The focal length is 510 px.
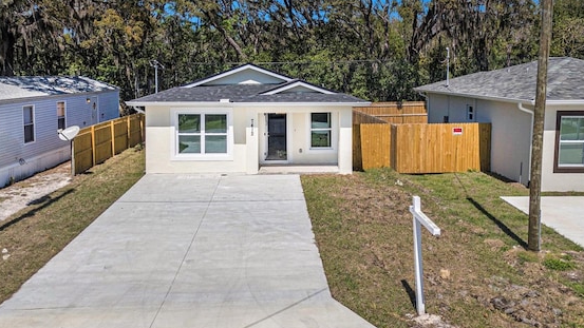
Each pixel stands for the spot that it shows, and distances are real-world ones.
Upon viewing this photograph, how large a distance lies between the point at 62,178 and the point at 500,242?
44.1 feet

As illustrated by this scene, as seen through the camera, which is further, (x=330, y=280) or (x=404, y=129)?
(x=404, y=129)

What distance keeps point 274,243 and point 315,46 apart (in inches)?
1037

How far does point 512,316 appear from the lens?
683 cm

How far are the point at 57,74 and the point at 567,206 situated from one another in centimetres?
2864

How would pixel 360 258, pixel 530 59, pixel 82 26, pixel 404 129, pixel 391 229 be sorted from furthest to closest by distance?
pixel 530 59, pixel 82 26, pixel 404 129, pixel 391 229, pixel 360 258

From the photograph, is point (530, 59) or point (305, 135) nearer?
point (305, 135)

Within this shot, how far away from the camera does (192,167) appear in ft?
54.4

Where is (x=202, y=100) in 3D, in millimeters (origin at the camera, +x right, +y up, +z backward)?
(-2865, 2021, -16113)

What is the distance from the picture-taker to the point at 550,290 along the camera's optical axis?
7702 millimetres

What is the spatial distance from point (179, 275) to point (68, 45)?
80.1 feet

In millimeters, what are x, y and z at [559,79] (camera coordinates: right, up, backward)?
(7972, 2527, -15422)

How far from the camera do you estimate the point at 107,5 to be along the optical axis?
27503mm

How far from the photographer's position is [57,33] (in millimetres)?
27077

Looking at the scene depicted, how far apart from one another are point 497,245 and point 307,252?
3.60 meters

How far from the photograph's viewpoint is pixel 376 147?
17595 millimetres

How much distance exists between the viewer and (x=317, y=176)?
53.2ft

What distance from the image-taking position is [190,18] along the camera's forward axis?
31558 millimetres

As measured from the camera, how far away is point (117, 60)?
29.3 m

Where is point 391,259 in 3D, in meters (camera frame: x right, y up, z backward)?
(1.73, -1.68, -9.01)

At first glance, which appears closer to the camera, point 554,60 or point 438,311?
point 438,311

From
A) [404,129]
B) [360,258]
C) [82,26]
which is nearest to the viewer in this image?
[360,258]

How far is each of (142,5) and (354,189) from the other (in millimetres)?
19813
